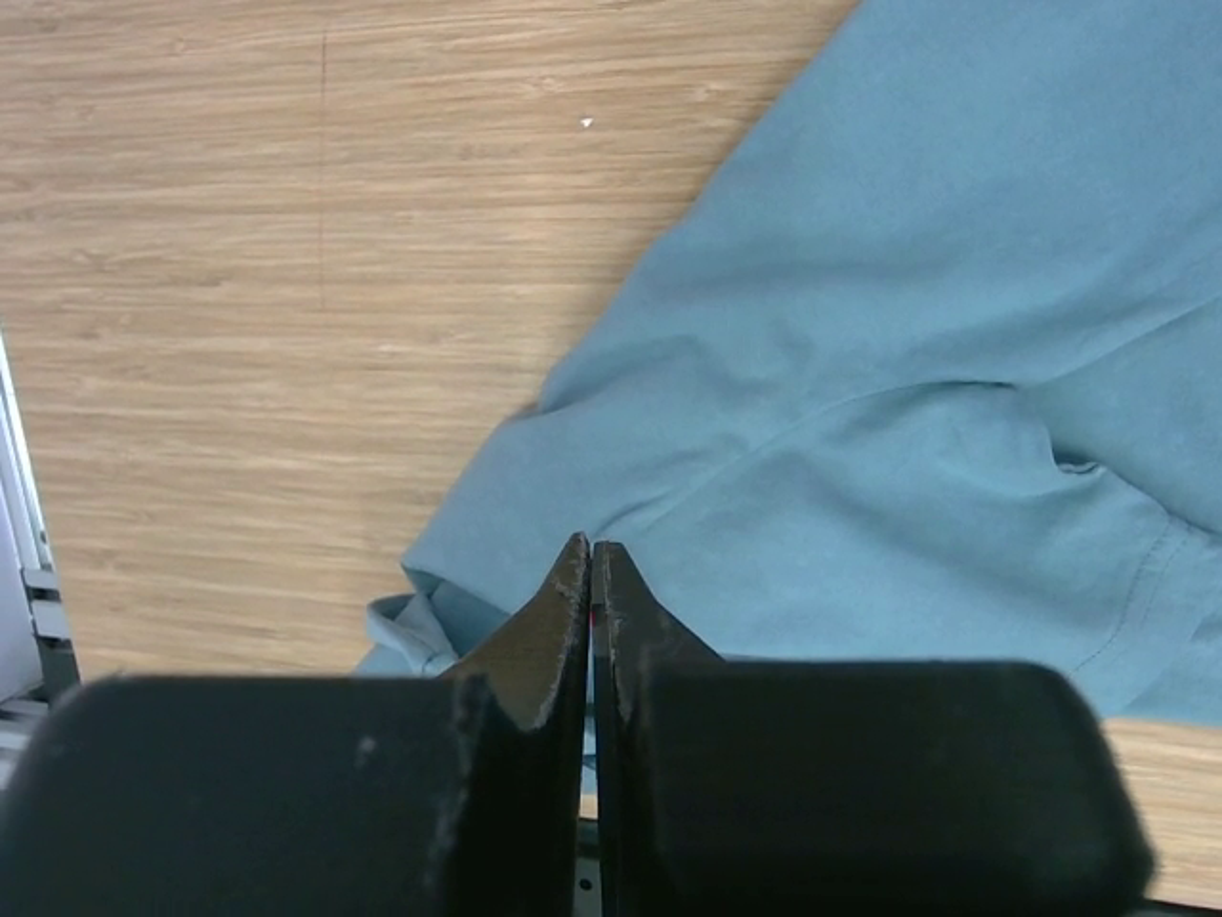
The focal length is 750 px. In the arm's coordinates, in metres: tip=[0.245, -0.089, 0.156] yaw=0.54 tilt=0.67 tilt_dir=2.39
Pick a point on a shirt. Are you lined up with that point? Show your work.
Shirt: pixel (917, 344)
Where the gripper would land if lowered vertically: (673, 433)
Offset right in the image ~ 0.084 m
Offset up in the image ~ 0.033 m
Image right, in the arm's axes = (cos(yaw), sin(yaw)) = (cos(0.54), sin(0.54)) = (0.858, 0.514)
Image up, in the arm's axes = (-sin(yaw), cos(yaw)) = (-0.514, 0.858)
Move = offset right * image right + offset up * image up = 0.084 * (0.858, 0.514) + 0.033 * (-0.514, 0.858) = (0.055, 0.071) m
New position = tip + move = (0.245, -0.089) + (0.055, 0.071) = (0.300, -0.018) m
Length of the move = sqrt(0.055**2 + 0.071**2) = 0.090 m
Lined up (within 0.02 m)? 0.090 >= 0.02, so no
